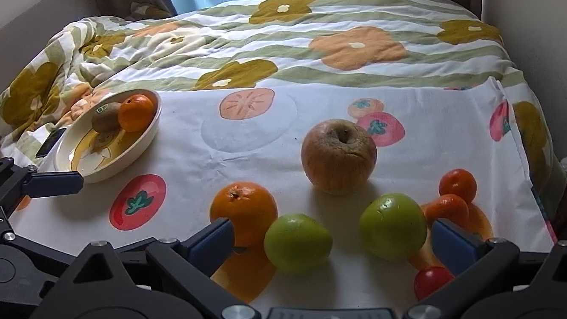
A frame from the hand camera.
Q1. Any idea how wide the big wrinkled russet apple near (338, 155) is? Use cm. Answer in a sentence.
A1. Edge to edge, the big wrinkled russet apple near (338, 155) spans 7.0 cm.

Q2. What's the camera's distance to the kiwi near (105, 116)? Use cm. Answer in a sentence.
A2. Relative to the camera, the kiwi near (105, 116) sits at a depth of 39.4 cm.

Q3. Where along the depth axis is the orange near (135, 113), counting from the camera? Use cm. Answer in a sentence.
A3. Along the camera's viewing axis, the orange near (135, 113) is 38.5 cm out.

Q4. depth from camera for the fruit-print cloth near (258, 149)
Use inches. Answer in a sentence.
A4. The fruit-print cloth near (258, 149) appears at a camera distance of 14.6 in.

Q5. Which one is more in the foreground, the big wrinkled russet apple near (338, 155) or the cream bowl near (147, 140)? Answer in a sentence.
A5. Of the big wrinkled russet apple near (338, 155) and the cream bowl near (147, 140), the lower depth value goes to the big wrinkled russet apple.

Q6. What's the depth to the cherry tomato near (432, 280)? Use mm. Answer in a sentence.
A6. The cherry tomato near (432, 280) has a depth from the camera of 217 mm.

